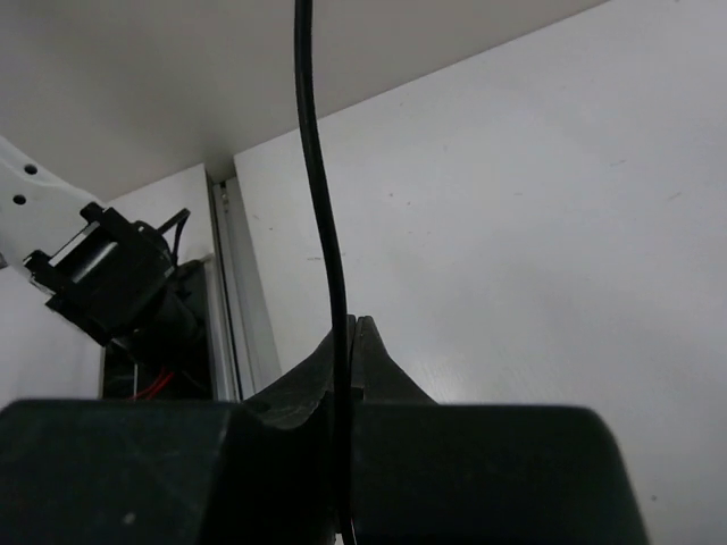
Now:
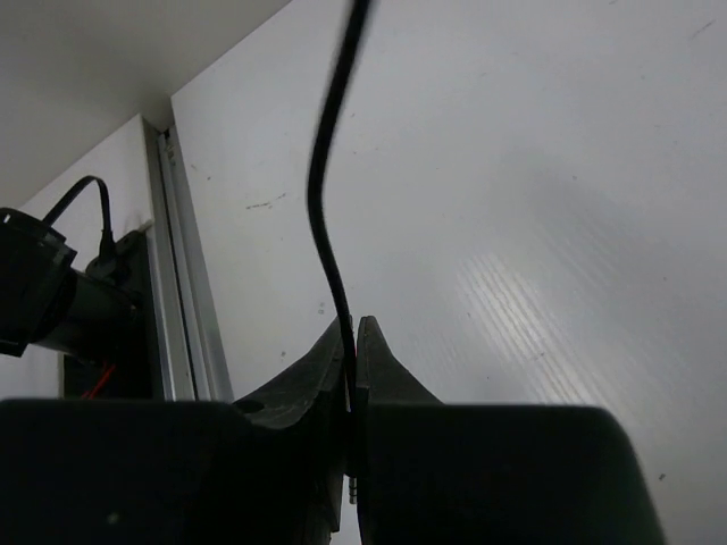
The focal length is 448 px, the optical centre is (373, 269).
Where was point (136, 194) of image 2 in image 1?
[196, 229]
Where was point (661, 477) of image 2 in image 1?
[653, 498]
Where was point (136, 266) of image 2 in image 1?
[193, 289]
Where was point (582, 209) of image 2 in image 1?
[589, 303]
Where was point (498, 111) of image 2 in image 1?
[526, 224]
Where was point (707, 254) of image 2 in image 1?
[678, 347]
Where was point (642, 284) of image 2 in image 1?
[633, 361]
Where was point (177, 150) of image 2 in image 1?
[234, 200]
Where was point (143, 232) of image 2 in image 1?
[202, 262]
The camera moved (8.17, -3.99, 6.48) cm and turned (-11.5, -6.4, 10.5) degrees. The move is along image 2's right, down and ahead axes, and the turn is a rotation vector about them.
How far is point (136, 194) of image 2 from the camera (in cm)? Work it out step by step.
Same point in image 1: (196, 229)
Lens distortion: small
Without the rotation = (196, 229) rotated by (11.5, 6.4, -10.5) degrees = (235, 168)
Shift in x = 235 − 136 = 99 px
Pixels from centre = 235 − 373 = -138 px
Depth = (focal length × move right − pixels from centre × move ahead) / shift = (448 × 8.17 − (-138) × 6.48) / 99 = (3660.16 − (-894.24)) / 99 = 4554.4 / 99 = 46.0 cm
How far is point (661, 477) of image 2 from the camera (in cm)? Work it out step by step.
Same point in image 1: (653, 498)
Lens distortion: small
Without the rotation = (653, 498) rotated by (11.5, 6.4, -10.5) degrees = (735, 350)
Shift in y = 350 − 477 = -127 px
Pixels from centre = 350 − 269 = 81 px
Depth = (focal length × move down − pixels from centre × move ahead) / shift = (448 × (-3.99) − 81 × 6.48) / (-127) = (-1787.52 − 524.88) / (-127) = -2312.4 / (-127) = 18.2 cm
